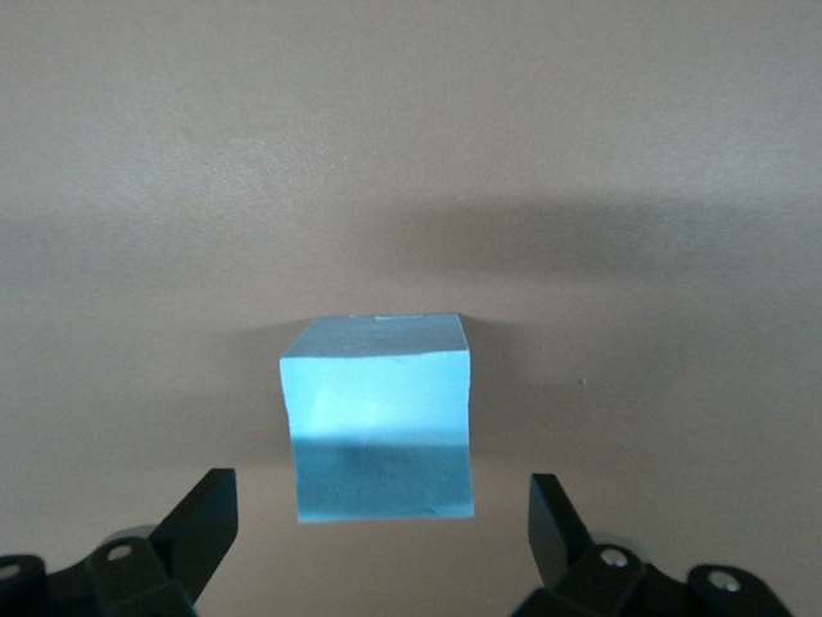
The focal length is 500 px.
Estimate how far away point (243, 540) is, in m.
0.237
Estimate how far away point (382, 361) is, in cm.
14.9
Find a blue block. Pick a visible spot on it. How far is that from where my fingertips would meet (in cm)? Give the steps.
Where the fingertips would meet: at (383, 502), depth ~ 16.4 cm
Blue block: at (375, 386), depth ~ 15.2 cm
Forward = object depth - fingertip depth = 15.2 - 16.4 = -1.2 cm
Right of the fingertips ~ -0.2 cm
Down from the fingertips ~ -4.0 cm
Distance = sqrt(forward**2 + right**2 + down**2) = sqrt((-1.2)**2 + (-0.2)**2 + (-4.0)**2) = 4.2 cm
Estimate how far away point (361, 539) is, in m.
0.237
